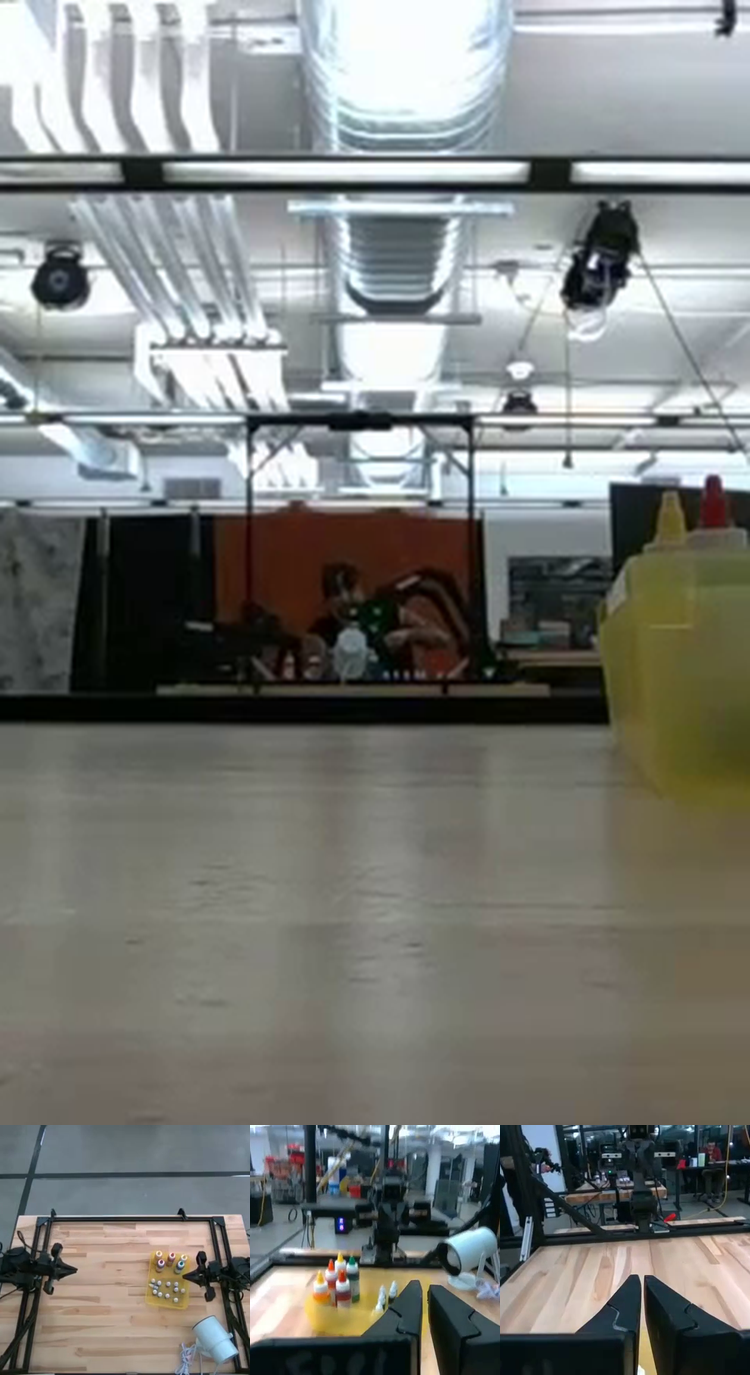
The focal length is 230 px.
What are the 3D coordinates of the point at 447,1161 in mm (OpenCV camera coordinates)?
(1215, -1486, 3642)

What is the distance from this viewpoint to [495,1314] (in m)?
0.457

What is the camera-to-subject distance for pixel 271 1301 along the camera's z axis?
20.15 inches

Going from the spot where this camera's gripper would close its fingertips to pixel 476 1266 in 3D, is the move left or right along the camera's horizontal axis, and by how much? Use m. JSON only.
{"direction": "right", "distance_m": 0.269}

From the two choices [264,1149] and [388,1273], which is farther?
[264,1149]

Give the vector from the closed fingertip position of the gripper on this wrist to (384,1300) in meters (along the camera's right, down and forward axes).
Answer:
(-0.002, 0.094, 0.403)

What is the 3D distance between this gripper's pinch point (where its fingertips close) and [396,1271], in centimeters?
53.4

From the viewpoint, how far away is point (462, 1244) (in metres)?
0.595

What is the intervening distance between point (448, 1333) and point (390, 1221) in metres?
0.631

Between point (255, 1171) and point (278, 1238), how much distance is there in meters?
1.947

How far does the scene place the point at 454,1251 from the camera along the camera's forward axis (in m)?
0.598

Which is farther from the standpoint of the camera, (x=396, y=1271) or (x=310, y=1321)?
(x=396, y=1271)

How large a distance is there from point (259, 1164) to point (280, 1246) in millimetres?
2245

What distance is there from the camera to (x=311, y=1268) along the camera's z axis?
648 mm

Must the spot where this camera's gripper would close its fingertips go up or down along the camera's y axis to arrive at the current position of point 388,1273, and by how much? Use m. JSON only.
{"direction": "down", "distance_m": 0.046}

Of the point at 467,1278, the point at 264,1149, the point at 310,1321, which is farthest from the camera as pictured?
the point at 264,1149

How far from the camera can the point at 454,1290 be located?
548mm

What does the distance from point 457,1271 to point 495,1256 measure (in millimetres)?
127

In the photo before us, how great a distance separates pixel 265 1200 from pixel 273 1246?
5.340 feet

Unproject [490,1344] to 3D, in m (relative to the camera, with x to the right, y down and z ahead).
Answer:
(0.024, 0.020, 0.044)

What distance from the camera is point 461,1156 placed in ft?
11.776

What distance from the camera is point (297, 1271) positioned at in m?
0.631

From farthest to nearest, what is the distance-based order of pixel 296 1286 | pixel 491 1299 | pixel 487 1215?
pixel 487 1215, pixel 296 1286, pixel 491 1299

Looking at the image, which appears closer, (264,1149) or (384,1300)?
(384,1300)

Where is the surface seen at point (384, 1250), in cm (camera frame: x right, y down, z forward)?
(3.6, 0.1, 75.5)

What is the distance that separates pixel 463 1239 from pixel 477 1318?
1.915 feet

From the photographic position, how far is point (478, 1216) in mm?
722
